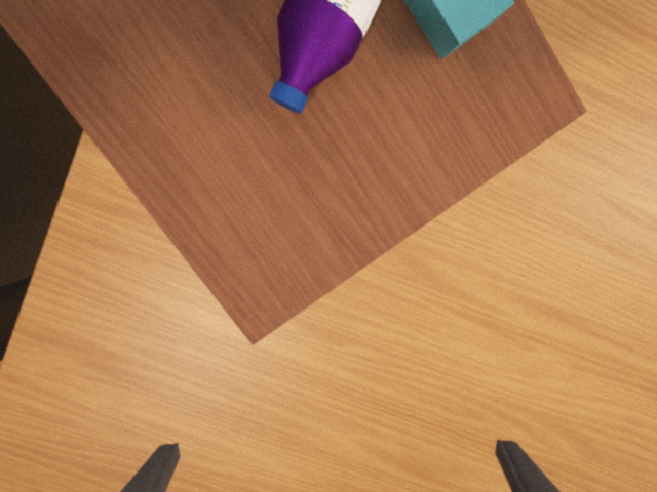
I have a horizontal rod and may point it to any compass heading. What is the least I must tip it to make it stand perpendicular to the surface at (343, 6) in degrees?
70°.
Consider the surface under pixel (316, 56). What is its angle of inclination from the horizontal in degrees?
36°.
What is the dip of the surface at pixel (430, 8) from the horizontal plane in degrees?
89°.
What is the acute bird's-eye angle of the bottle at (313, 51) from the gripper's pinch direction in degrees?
63°.
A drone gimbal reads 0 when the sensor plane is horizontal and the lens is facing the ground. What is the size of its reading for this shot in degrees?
9°.
